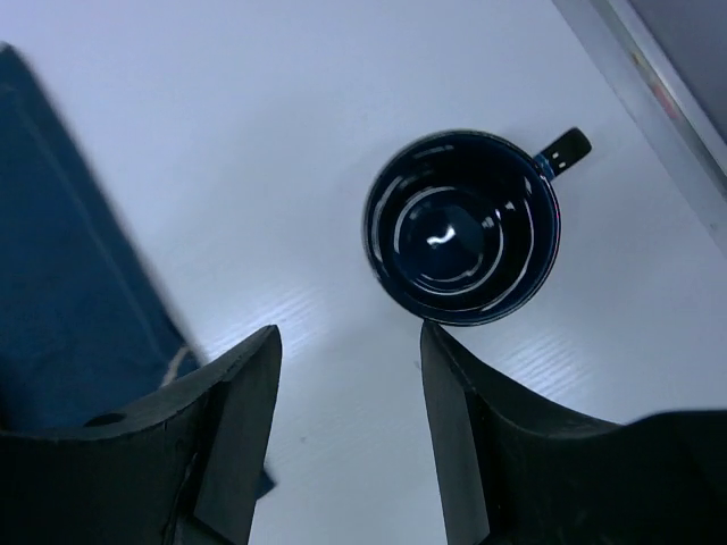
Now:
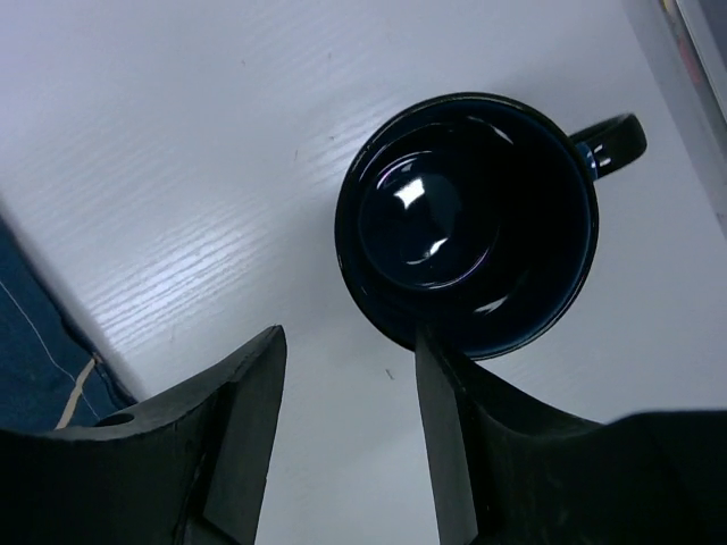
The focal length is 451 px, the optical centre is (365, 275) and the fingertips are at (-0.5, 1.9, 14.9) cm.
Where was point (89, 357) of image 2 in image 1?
[179, 345]
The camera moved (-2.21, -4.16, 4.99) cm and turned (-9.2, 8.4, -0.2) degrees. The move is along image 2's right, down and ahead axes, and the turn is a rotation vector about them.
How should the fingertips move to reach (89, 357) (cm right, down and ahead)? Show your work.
In image 1: (179, 345)
Lens distortion: small
Corrected for the turn = (179, 345) rotated by (9.2, -8.4, 0.2) degrees = (99, 274)
Disparity in y = 274 - 357 = -83 px
Pixels from centre = 274 - 275 = -1 px
Depth = (focal length × move down - pixels from centre × move ahead) / disparity = (451 × (-4.16) - (-1) × 4.99) / (-83) = (-1876.16 - (-4.99)) / (-83) = -1871.17 / (-83) = 22.5 cm
Right of the camera ≈ -14.0 cm
Down from the camera ≈ 4.1 cm
Offset = (right, down, depth) - fingertips = (-14.0, 4.1, 22.5) - (-0.5, 1.9, 14.9) = (-13.5, 2.2, 7.6) cm
Between the fingers? no
